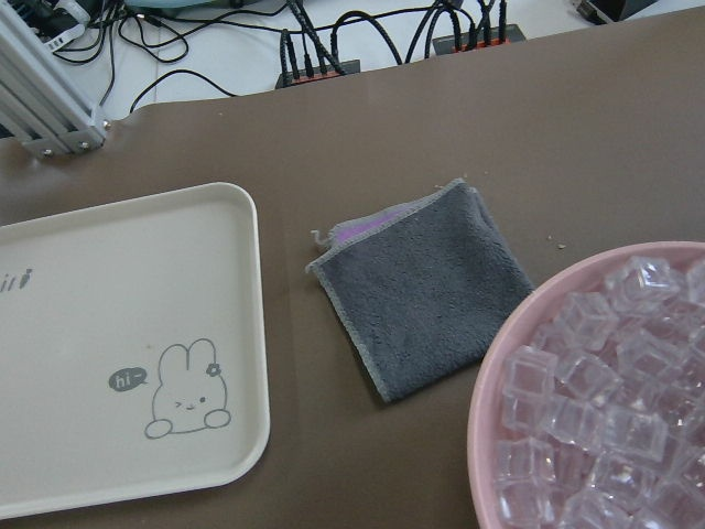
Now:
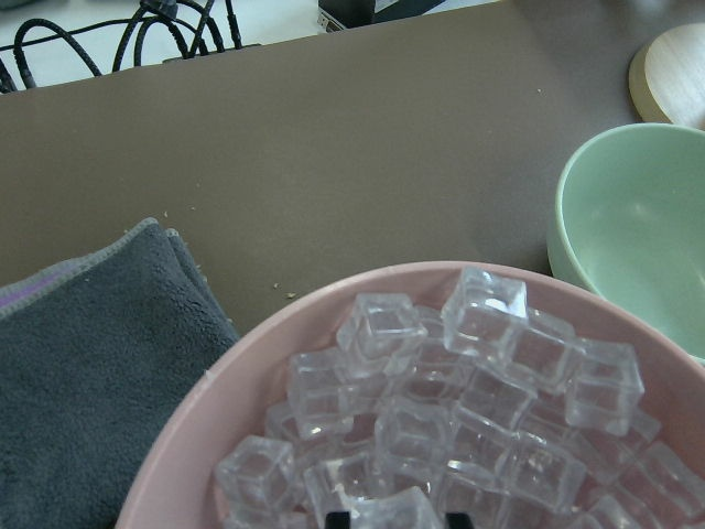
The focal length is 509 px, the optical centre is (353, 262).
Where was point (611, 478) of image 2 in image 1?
out of view
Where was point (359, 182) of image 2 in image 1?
[623, 161]
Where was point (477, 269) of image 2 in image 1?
out of view
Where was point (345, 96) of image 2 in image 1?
[613, 84]
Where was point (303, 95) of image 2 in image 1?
[576, 82]
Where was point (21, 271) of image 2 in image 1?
[366, 208]
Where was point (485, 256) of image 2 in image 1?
out of view
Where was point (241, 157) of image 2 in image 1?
[523, 133]
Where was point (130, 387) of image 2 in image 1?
[449, 295]
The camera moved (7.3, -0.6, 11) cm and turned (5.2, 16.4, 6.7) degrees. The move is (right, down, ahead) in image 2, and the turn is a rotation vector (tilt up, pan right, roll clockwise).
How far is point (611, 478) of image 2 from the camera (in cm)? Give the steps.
In image 1: out of view, so can't triangulate
Depth ≈ 17.7 cm
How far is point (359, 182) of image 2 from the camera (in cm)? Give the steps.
In image 1: (623, 161)
Lens distortion: small
With the camera's turn undone = (623, 161) rotated by (-5.2, -16.4, -6.7) degrees = (446, 196)
Parallax in x = 446 − 359 = 87 px
Pixels from centre = 446 − 353 = 93 px
Depth = (focal length × move right − pixels from centre × move ahead) ÷ parallax = (509 × 7.3 − 93 × 11) ÷ 87 = (3715.7 − 1023) ÷ 87 = 2692.7 ÷ 87 = 31.0 cm
